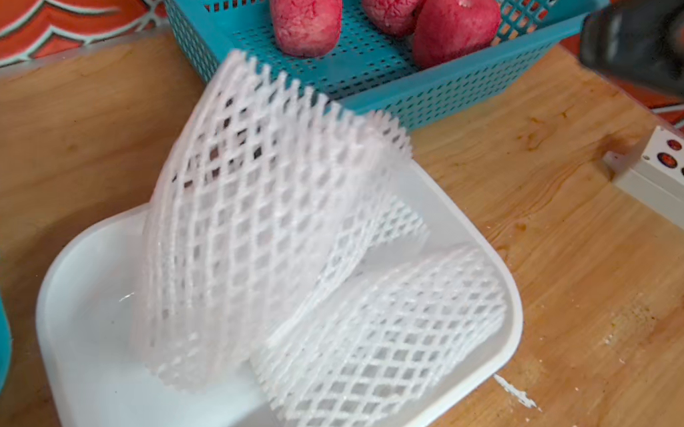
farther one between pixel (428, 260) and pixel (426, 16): pixel (426, 16)
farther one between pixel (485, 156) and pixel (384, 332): pixel (485, 156)
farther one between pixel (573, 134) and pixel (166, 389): pixel (573, 134)
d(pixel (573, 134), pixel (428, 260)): 0.316 meters
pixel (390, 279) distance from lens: 0.244 meters
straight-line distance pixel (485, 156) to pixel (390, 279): 0.239 meters
